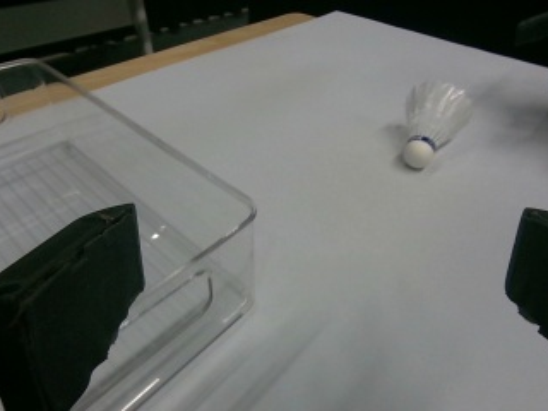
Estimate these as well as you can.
greater camera distance (the spot at pixel 242,350, the shuttlecock near 434,120)	The shuttlecock near 434,120.
the spot at pixel 422,170 range from camera	33.5 centimeters.
real distance the shuttlecock near 434,120 to the spot at pixel 242,350	25.7 centimeters.
straight-line distance the spot at pixel 242,211 to the spot at pixel 108,141	14.3 centimeters.
the spot at pixel 175,83 distance to camera	44.7 centimeters.
